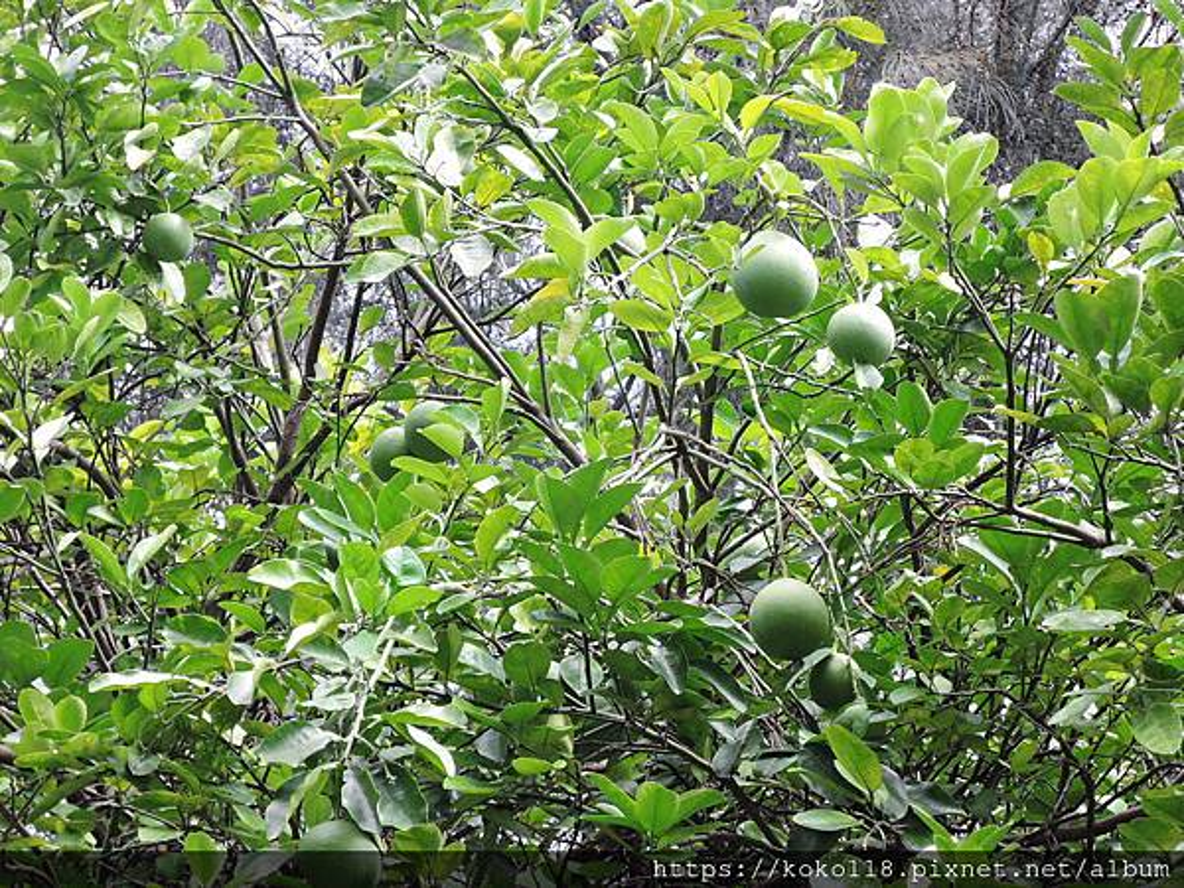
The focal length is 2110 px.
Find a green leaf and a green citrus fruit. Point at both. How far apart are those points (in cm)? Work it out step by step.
Green leaf: at (1082, 620), depth ≈ 206.1 cm
Green citrus fruit: at (776, 275), depth ≈ 220.6 cm
Gap in the image plane ≈ 45.2 cm
Depth gap = 220.6 - 206.1 = 14.5 cm
Straight-line distance = √(gap in the image plane² + depth gap²) = √(45.2² + 14.5²) = 47.5 cm
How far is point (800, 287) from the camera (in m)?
2.213
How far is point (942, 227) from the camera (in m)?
2.312
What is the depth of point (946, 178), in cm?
223.3
